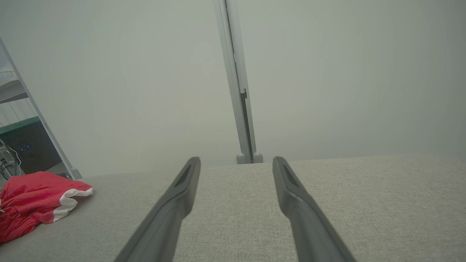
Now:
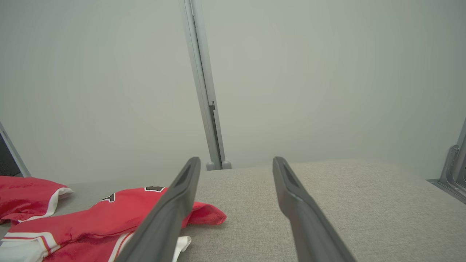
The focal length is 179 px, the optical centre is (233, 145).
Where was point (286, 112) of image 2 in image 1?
[327, 99]
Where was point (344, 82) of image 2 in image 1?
[400, 62]
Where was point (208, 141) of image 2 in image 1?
[238, 132]
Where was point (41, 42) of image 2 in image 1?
[74, 34]
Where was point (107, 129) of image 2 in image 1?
[139, 120]
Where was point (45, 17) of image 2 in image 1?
[76, 8]
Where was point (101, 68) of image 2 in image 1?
[132, 58]
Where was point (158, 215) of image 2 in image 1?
on the gripper
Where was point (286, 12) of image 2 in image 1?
out of view
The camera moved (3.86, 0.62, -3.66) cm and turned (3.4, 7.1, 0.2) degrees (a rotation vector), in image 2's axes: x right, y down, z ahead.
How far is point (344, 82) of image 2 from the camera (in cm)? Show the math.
Same point in image 1: (400, 62)
Lens distortion: too large to triangulate
Estimated depth ≈ 63.6 cm
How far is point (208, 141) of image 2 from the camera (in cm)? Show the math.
Same point in image 1: (238, 132)
Lens distortion: small
Corrected for the turn = (238, 132) rotated by (-3.4, -7.1, -0.2) degrees = (216, 143)
Disparity in x = 216 - 208 = 8 px, too small to triangulate
Estimated depth ≈ 76.4 cm
